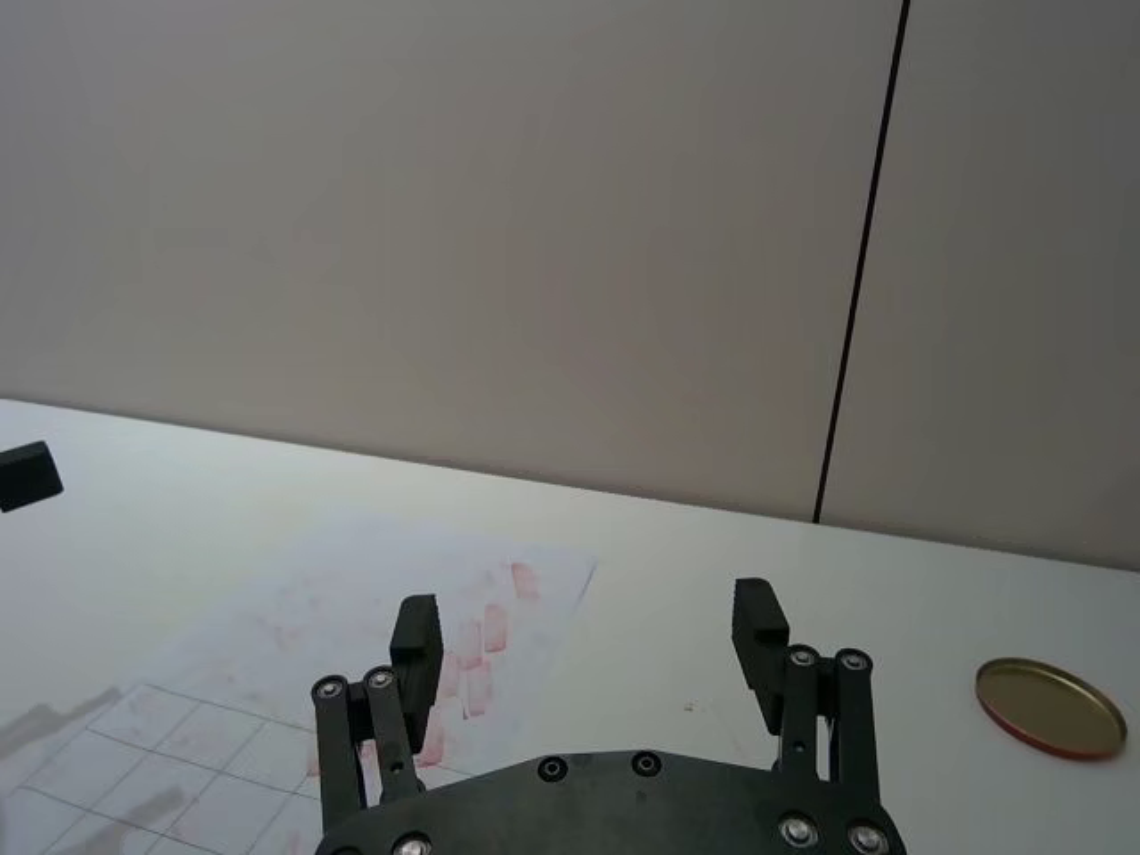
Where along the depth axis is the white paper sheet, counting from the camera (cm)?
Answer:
33.5cm.
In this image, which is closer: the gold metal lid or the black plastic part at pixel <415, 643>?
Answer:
The black plastic part.
